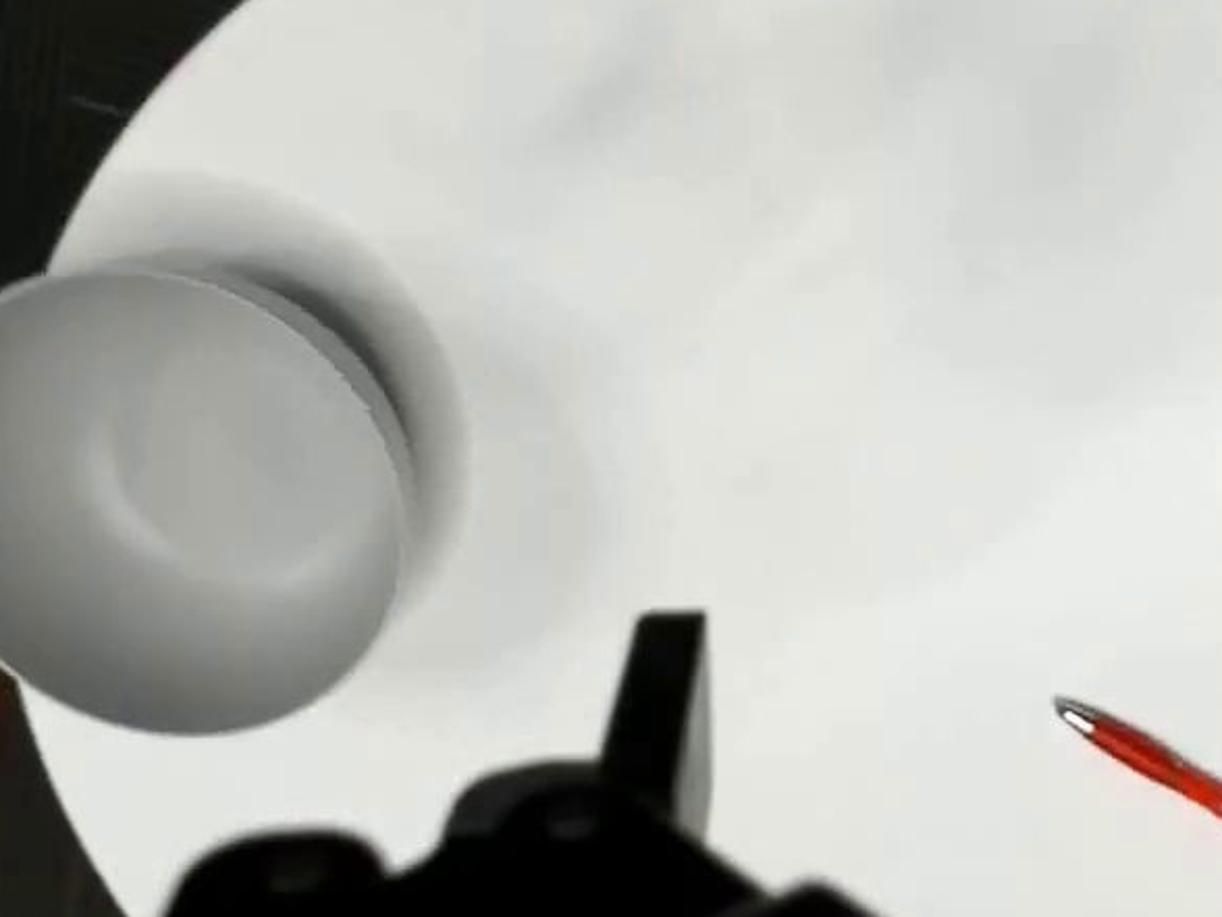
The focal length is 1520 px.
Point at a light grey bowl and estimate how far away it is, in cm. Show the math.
Pixel: (156, 454)
Edges: (154, 269), (154, 730)
Apparent size = 730 - 269 = 461 px
Actual size ≈ 16.2 cm
Depth = focal length · actual size / apparent size = 1520 · 16.2 / 461 = 53.4 cm
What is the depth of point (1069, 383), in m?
0.552
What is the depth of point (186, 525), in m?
0.587
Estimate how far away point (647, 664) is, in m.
0.144
